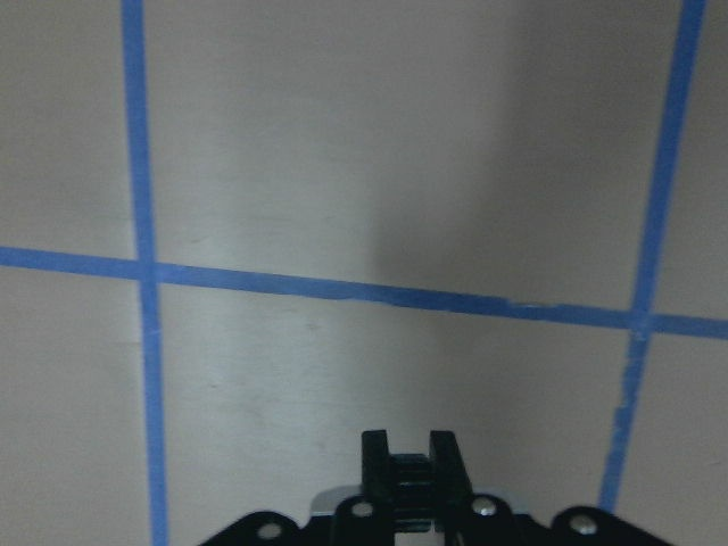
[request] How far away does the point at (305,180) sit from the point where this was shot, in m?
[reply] 0.241
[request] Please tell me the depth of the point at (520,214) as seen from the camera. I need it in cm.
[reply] 24.2
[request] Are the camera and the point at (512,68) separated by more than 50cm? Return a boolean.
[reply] false
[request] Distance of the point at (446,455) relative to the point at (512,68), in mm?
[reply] 167
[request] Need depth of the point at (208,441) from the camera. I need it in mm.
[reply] 278
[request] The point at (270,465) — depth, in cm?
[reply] 28.0
